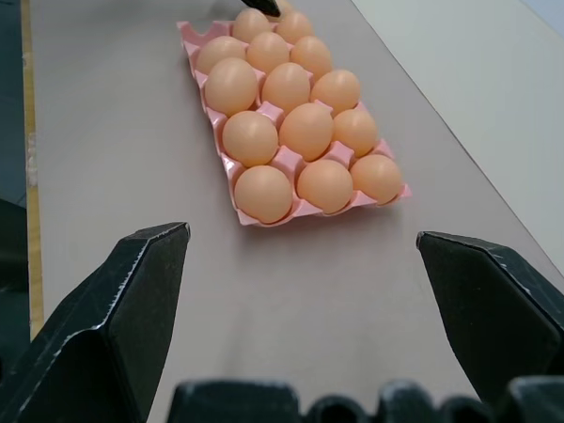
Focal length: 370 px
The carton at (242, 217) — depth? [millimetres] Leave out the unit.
235
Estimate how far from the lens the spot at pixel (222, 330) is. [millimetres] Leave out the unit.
213
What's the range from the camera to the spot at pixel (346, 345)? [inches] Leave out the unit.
8.7
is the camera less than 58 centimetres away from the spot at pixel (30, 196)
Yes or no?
Yes
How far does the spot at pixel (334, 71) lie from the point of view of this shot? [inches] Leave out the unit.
12.8
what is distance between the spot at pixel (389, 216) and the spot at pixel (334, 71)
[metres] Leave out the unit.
0.135
